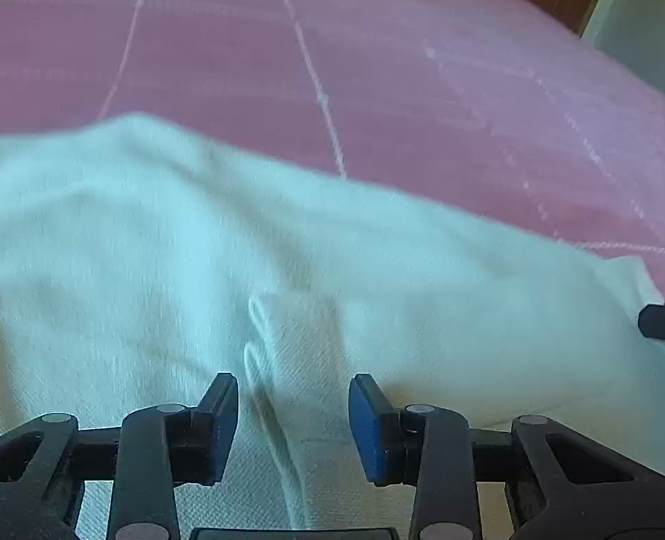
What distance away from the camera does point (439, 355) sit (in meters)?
0.192

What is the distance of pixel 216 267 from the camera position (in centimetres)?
21.6

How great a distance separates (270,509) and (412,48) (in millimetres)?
499

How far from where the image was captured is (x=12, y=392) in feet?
0.479

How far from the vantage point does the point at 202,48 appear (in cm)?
39.0

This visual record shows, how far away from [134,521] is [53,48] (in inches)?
15.35

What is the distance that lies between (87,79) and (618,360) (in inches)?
14.49

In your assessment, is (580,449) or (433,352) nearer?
(580,449)

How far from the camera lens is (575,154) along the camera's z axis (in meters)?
0.459

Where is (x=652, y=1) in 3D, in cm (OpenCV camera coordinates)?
(174.1, -141.5, 214.2)

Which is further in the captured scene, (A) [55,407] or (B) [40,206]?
(B) [40,206]

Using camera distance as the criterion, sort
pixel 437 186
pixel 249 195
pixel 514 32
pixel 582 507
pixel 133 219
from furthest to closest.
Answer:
pixel 514 32 > pixel 437 186 > pixel 249 195 > pixel 133 219 > pixel 582 507

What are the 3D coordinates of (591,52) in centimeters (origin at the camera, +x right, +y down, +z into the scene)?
(53.0, -43.4, 90.2)

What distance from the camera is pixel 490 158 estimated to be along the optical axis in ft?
1.280

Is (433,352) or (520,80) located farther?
(520,80)

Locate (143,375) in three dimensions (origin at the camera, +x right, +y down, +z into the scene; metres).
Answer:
(-0.065, 0.037, 0.171)

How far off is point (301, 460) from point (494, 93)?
0.463 m

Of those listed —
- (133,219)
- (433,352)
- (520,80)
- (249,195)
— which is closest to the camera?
(433,352)

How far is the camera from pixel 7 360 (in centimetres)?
15.3

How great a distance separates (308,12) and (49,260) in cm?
43.2

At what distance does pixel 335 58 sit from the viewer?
0.443 metres

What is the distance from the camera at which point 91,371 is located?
16.4 cm

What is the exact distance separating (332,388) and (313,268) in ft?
0.259
